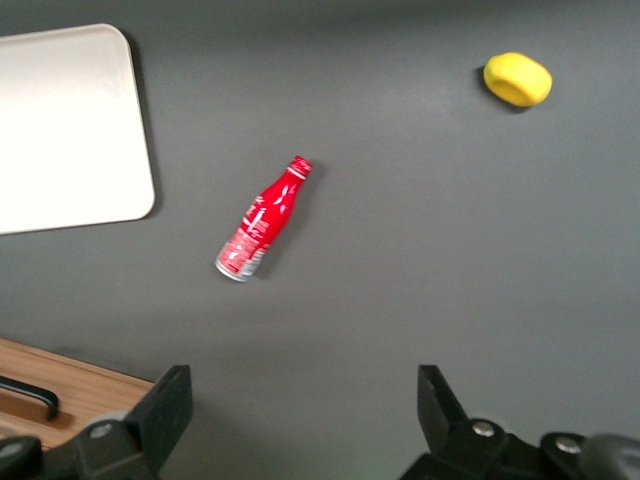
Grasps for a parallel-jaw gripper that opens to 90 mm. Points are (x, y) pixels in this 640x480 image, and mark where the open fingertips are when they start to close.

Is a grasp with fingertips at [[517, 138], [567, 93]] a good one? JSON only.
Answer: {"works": false, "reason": "misses"}

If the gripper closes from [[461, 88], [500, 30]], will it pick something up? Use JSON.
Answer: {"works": false, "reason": "slips"}

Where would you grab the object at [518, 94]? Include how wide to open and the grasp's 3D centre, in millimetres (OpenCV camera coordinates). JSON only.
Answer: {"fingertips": [[488, 103], [539, 59]], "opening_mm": 84, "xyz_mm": [249, -209, 502]}

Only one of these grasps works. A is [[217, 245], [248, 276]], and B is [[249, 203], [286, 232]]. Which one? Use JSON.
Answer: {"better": "B", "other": "off_balance"}

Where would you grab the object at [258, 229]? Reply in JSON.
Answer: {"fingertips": [[247, 202], [289, 232]]}

